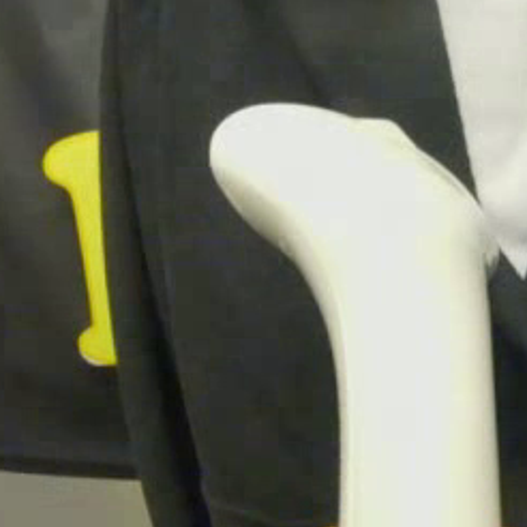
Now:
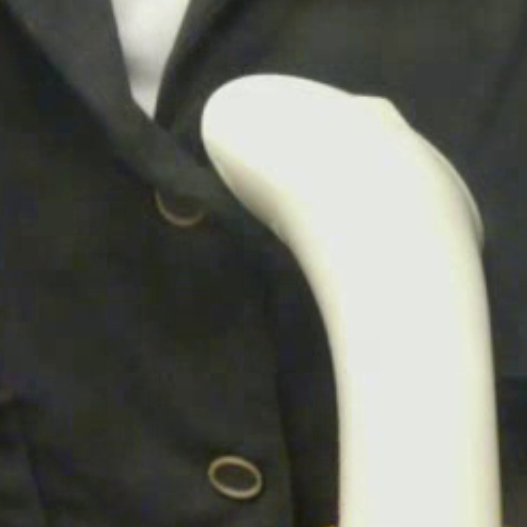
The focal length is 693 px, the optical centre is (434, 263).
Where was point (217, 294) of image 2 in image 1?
out of view
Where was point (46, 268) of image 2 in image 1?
hidden
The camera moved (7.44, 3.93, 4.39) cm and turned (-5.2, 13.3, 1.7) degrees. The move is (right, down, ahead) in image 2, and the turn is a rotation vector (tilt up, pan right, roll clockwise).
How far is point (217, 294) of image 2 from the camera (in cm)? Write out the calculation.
Match in image 1: out of view, so can't triangulate
Depth ≈ 23.4 cm
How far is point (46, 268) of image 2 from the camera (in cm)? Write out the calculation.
Match in image 1: hidden, so can't triangulate
Depth ≈ 21.7 cm
